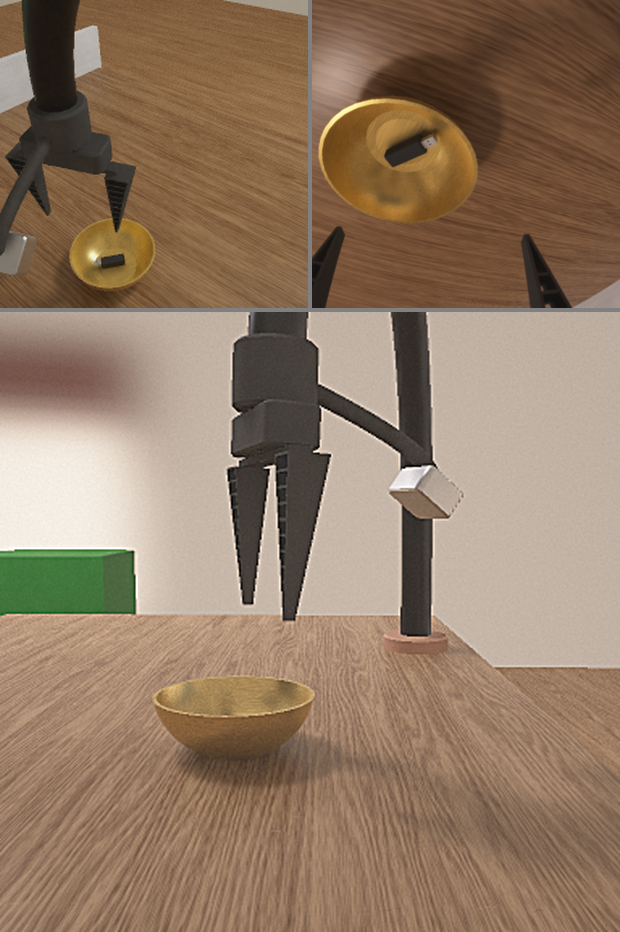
[request] In this picture, how far from the camera is the plug @ column 410, row 149? Answer in a sentence.
[reply] The plug @ column 410, row 149 has a depth from the camera of 21.4 cm.
[request] nearer the camera? the bowl @ column 409, row 182 or the point at column 592, row 231
Answer in a sentence.
[reply] Comparing the bowl @ column 409, row 182 and the point at column 592, row 231, the smaller distance from the camera belongs to the bowl @ column 409, row 182.
[request] In this image, is the point at column 505, row 304 over 30 cm away from the camera? Reply YES or NO.
[reply] YES
[request] Check which of the point at column 334, row 95 and the point at column 588, row 301 is farther from the camera. Answer in a sentence.
[reply] Comparing the point at column 588, row 301 and the point at column 334, row 95, the more distant object is the point at column 588, row 301.
